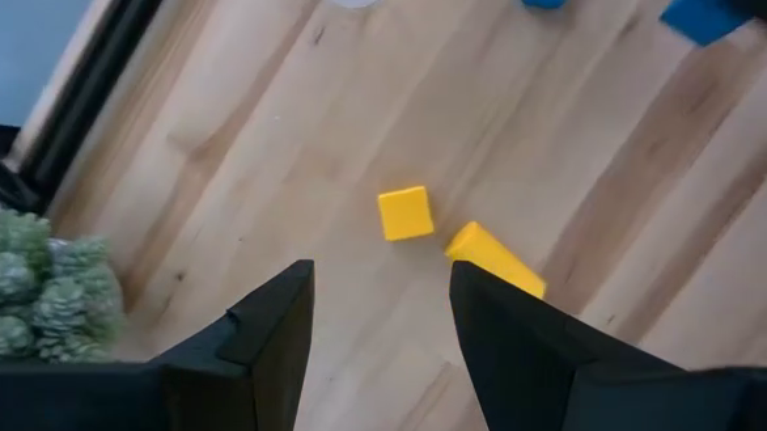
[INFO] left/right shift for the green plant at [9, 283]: 0.181 meters left
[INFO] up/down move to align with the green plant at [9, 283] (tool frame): 0.051 meters down
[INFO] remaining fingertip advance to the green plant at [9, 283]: 0.086 meters
